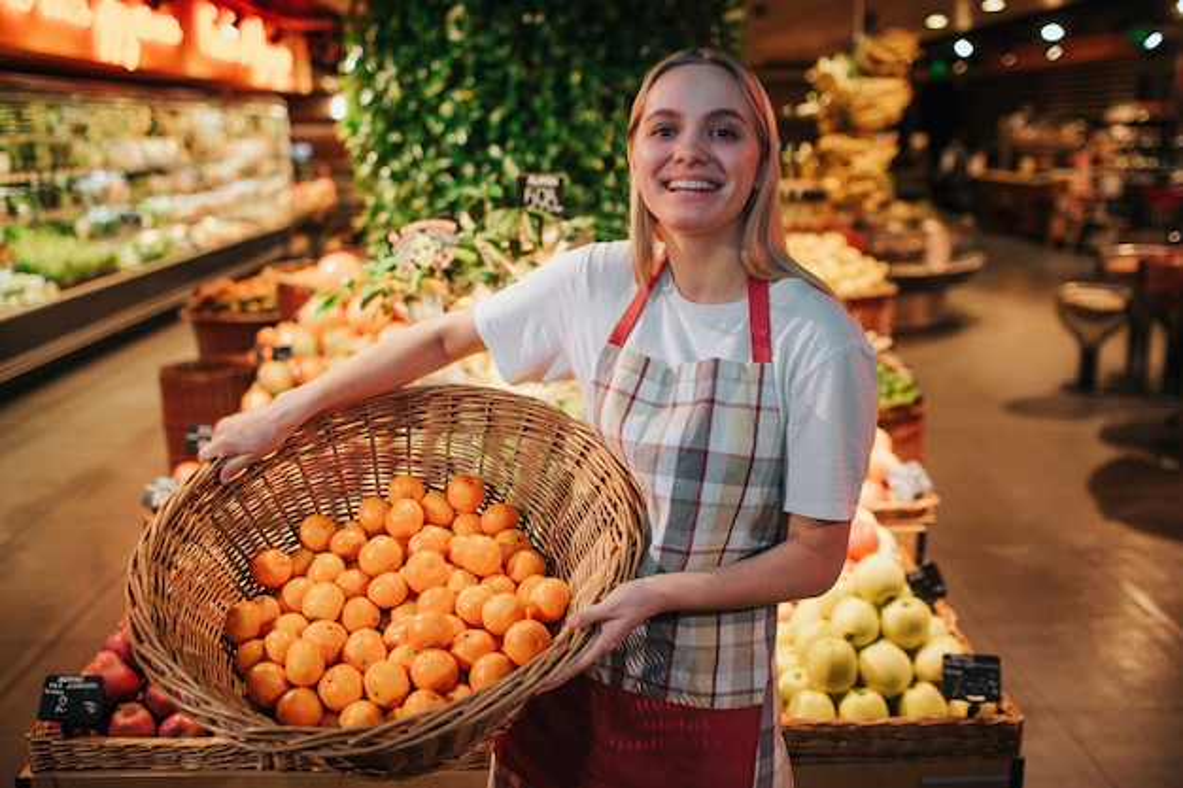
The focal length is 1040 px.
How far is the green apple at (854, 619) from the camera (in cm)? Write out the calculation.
Endpoints: (857, 596), (857, 648)
Real size ≈ 13.2 cm
Size in the image = 648 − 596 = 52 px
Distance = focal length × real size ÷ size in the image = 1040 × 13.2 ÷ 52 = 264.0 cm
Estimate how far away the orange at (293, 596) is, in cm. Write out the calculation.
Endpoints: (301, 577), (287, 611)
Real size ≈ 6.7 cm
Size in the image = √((301 − 287)² + (611 − 577)²) = 37 px
Distance = focal length × real size ÷ size in the image = 1040 × 6.7 ÷ 37 = 188.3 cm
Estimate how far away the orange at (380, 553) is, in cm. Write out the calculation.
Endpoints: (358, 555), (404, 555)
Real size ≈ 8.3 cm
Size in the image = 404 − 358 = 46 px
Distance = focal length × real size ÷ size in the image = 1040 × 8.3 ÷ 46 = 187.7 cm
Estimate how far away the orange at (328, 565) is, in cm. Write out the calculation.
Endpoints: (333, 552), (316, 583)
Real size ≈ 6.3 cm
Size in the image = √((333 − 316)² + (583 − 552)²) = 35 px
Distance = focal length × real size ÷ size in the image = 1040 × 6.3 ÷ 35 = 187.2 cm
